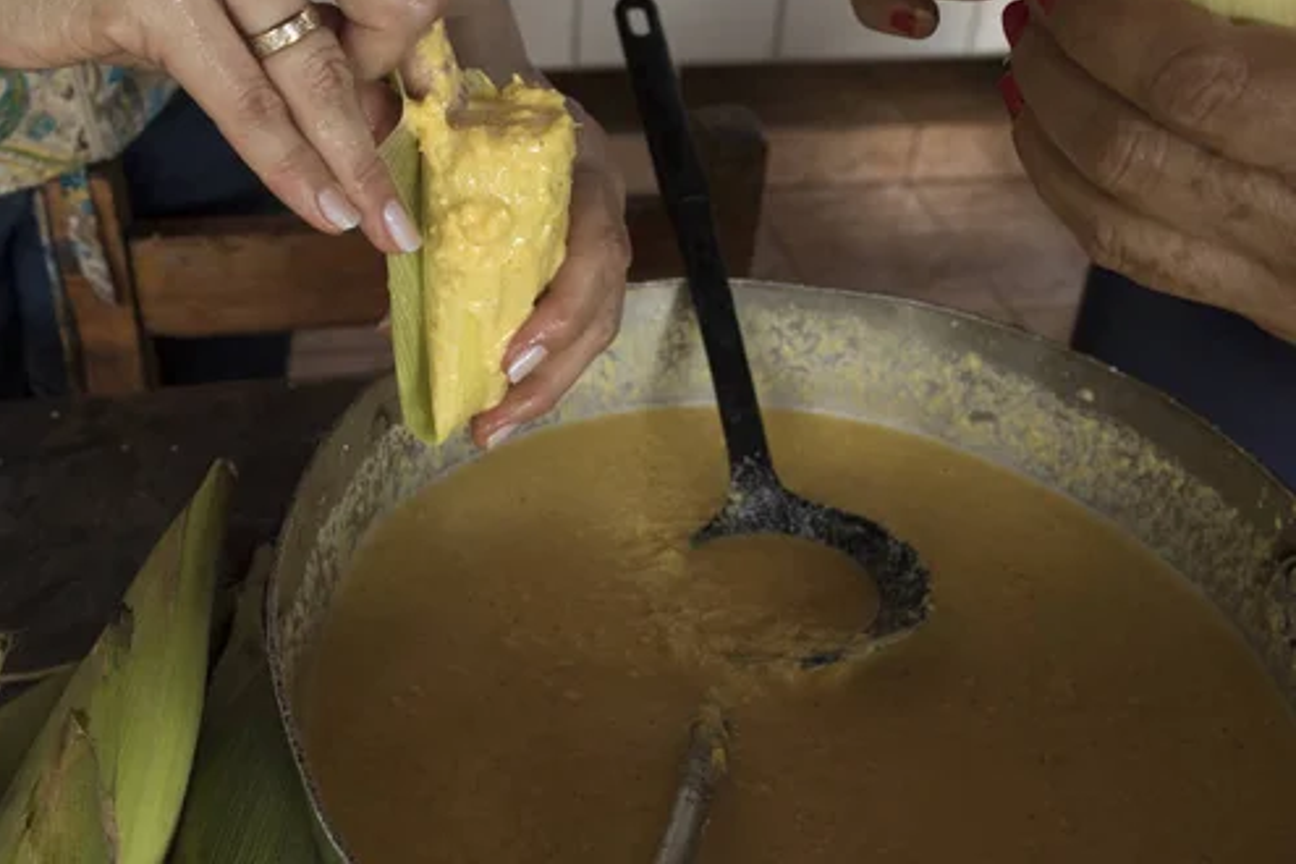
In terms of distance to the camera, which is greater: the ladle in pot or the wooden chair?
wooden chair
